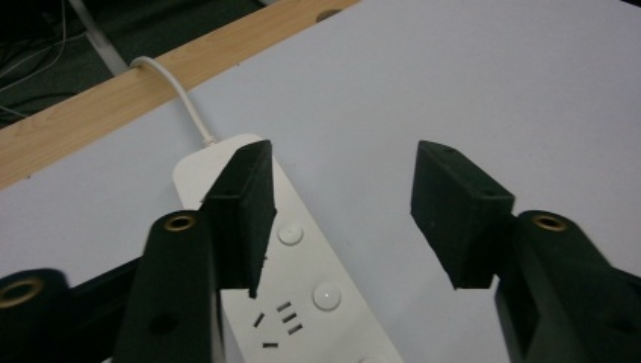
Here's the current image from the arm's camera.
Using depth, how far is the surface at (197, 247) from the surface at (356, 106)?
255 mm.

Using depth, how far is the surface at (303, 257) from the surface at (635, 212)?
244 mm.

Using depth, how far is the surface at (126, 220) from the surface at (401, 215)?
200 mm.

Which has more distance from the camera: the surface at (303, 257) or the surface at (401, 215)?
The surface at (401, 215).

